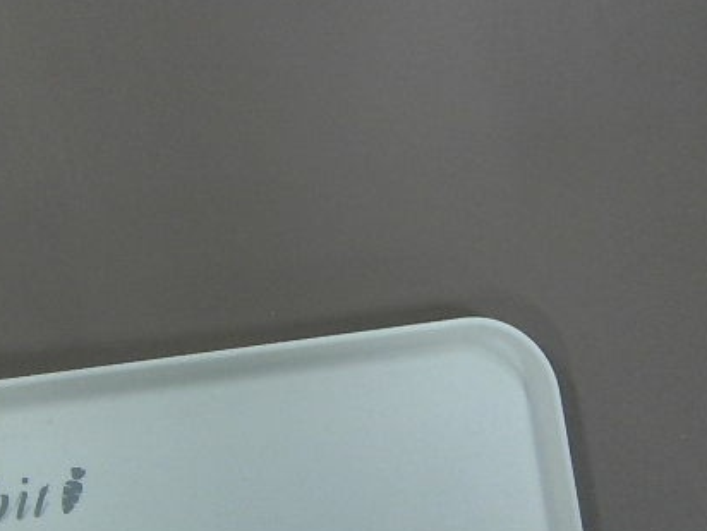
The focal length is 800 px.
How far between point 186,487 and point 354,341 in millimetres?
86

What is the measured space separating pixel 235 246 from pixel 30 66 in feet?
0.369

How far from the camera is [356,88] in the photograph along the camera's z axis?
340mm

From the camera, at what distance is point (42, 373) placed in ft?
1.019

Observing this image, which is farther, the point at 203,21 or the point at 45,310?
the point at 203,21

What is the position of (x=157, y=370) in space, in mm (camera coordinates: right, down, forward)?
(-76, 40, 311)

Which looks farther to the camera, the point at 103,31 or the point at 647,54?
the point at 647,54

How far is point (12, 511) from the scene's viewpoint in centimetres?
30.3

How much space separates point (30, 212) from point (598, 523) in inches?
10.35

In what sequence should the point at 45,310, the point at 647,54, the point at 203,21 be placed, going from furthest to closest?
1. the point at 647,54
2. the point at 203,21
3. the point at 45,310

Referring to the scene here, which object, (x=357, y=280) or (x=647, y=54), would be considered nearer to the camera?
(x=357, y=280)

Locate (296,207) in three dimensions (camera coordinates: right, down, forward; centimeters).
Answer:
(-2.4, -2.4, 33.2)

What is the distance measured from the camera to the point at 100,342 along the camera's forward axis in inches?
12.39

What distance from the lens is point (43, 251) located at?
1.032 ft

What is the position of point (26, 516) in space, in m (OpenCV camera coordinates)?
(-0.123, 0.094, 0.304)

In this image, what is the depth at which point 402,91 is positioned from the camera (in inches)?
13.51

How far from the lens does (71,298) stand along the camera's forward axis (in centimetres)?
31.5

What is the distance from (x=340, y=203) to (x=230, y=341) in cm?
7.2

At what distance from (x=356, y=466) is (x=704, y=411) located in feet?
0.499

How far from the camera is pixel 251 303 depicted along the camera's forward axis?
32.5 centimetres

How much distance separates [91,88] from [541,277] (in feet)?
0.672

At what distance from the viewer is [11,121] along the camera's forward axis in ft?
1.042

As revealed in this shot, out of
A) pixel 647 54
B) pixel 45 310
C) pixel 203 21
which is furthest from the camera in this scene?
pixel 647 54
